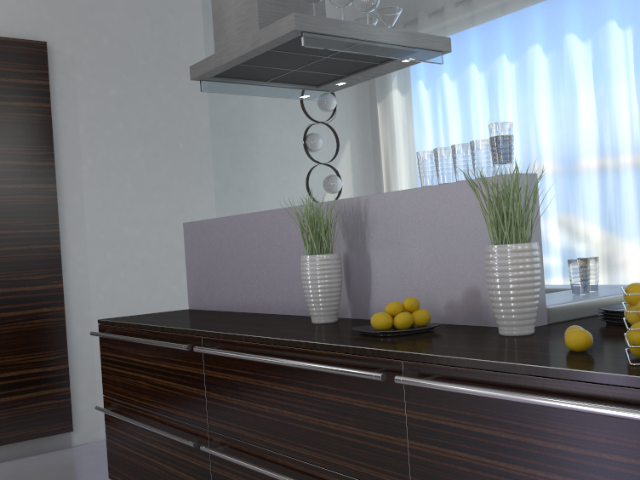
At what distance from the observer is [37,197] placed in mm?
4639

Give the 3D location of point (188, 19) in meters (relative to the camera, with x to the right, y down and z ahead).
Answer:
(-0.92, -1.55, 5.34)

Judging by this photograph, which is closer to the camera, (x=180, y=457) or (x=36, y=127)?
(x=180, y=457)

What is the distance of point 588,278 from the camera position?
2.44 meters

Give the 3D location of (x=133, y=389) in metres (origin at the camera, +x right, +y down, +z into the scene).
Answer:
(-0.82, 0.65, 3.33)

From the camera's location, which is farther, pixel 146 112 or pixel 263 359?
pixel 146 112

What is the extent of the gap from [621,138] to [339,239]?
310 cm

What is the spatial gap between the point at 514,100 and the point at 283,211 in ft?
10.7

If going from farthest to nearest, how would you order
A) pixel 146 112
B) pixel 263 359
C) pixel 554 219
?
pixel 554 219 > pixel 146 112 > pixel 263 359

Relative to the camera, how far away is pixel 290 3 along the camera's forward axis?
11.3 ft

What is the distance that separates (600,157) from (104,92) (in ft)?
11.1

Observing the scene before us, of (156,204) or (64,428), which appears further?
(156,204)

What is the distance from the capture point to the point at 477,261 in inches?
89.7

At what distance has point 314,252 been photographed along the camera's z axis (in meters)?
2.68

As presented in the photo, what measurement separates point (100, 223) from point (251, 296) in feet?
6.26

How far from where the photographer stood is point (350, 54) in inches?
142

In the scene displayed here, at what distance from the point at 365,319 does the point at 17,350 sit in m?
2.68

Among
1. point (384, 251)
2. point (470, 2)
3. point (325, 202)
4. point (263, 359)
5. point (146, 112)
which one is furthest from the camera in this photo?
point (470, 2)

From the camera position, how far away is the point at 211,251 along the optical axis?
369 cm

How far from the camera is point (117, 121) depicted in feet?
16.4

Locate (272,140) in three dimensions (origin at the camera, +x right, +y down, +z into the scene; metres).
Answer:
(-0.42, -0.88, 6.72)

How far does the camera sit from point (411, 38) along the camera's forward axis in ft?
11.5

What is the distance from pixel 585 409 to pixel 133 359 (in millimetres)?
2346
